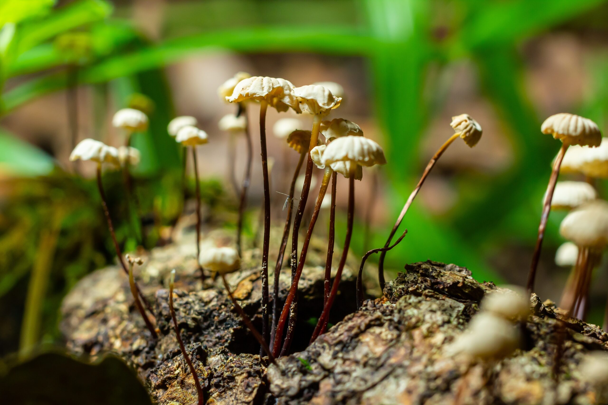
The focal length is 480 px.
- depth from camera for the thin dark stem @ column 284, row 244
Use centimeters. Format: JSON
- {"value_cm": 8.4}
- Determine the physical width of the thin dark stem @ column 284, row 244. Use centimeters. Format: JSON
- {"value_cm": 0.1}
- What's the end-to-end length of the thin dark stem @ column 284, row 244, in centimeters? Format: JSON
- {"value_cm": 3.3}
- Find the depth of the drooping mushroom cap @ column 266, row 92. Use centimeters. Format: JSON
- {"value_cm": 7.0}
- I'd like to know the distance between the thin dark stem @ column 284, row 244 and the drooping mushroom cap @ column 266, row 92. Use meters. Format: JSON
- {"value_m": 0.028}
